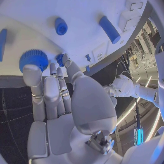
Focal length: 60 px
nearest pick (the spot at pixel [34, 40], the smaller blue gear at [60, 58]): the spot at pixel [34, 40]
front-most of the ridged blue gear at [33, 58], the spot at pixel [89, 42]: the ridged blue gear at [33, 58]
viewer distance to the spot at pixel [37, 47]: 7 cm
